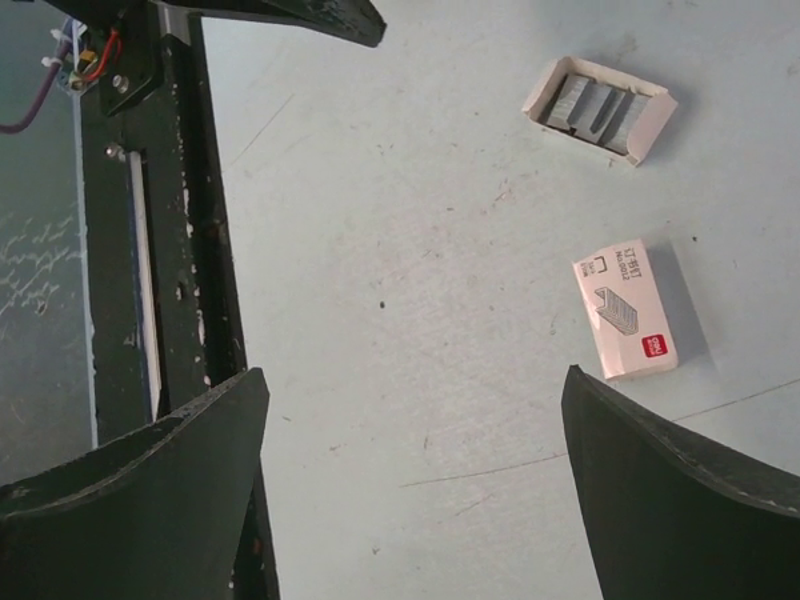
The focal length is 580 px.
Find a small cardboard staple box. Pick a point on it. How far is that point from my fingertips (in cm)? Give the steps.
Where the fingertips would meet: pixel (412, 385), depth ≈ 14.9 cm
Small cardboard staple box: pixel (572, 66), depth ≈ 27.4 cm
Forward = object depth - fingertip depth = 27.4 - 14.9 = 12.5 cm
Right of the fingertips ≈ 7.6 cm
Down from the fingertips ≈ -13.9 cm
Straight-line distance = √(forward² + right² + down²) = √(12.5² + 7.6² + (-13.9)²) = 20.2 cm
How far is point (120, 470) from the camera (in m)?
0.084
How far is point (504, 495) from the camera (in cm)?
27.0
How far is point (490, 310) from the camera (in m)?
0.287
